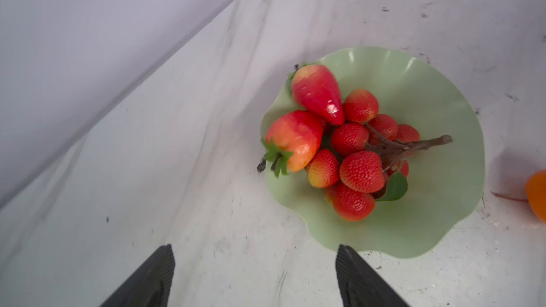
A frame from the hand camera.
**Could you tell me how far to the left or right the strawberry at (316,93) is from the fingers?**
2.7 in to the right

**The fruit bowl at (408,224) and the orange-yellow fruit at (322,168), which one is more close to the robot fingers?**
the orange-yellow fruit

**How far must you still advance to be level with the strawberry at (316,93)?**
roughly 6.6 in

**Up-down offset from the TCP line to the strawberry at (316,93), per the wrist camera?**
1.0 in up

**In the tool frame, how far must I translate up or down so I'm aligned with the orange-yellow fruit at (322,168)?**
1.5 in down

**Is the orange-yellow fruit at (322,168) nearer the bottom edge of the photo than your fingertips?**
no

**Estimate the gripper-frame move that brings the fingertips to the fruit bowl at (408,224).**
6.3 in to the right; 3.3 in down; 3.7 in forward

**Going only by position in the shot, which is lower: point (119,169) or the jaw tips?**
the jaw tips

